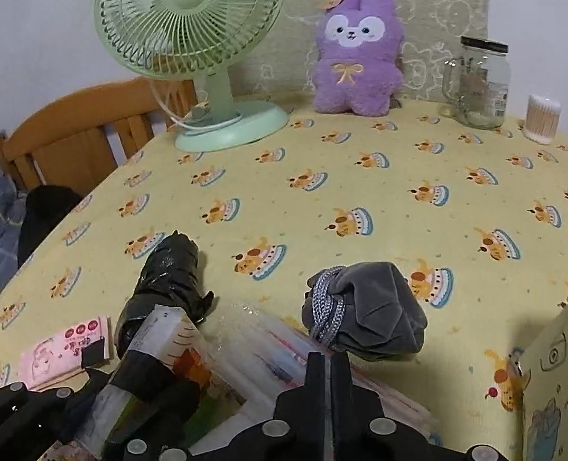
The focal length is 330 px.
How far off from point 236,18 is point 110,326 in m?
0.34

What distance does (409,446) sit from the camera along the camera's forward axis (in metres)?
0.06

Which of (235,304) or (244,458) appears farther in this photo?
(235,304)

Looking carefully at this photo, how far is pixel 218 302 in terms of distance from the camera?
0.675 ft

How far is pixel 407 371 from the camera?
14.7 cm

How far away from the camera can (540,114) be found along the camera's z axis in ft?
1.16

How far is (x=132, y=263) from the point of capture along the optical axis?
0.838 feet

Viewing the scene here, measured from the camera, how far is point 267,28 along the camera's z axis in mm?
342

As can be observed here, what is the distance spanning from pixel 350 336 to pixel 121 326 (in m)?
0.11

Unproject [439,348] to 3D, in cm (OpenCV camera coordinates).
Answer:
(8.4, 6.3, 15.3)

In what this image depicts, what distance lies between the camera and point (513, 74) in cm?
42.4

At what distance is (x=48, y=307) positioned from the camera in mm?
229

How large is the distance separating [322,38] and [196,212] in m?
0.35

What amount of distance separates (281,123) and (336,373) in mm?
413

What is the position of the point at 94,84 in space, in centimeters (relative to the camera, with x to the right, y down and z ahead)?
(-47.6, -37.9, 65.6)

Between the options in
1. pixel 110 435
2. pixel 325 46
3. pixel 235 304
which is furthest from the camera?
pixel 325 46

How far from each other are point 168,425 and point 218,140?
1.242ft

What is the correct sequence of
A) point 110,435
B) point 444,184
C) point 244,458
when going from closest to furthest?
1. point 244,458
2. point 110,435
3. point 444,184

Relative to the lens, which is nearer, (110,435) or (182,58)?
(110,435)

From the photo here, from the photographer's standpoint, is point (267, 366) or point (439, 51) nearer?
point (267, 366)

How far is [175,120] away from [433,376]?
428mm

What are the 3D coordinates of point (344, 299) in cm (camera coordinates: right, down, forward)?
(2.6, 3.0, 13.8)

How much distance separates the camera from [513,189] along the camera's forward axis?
26.9 cm
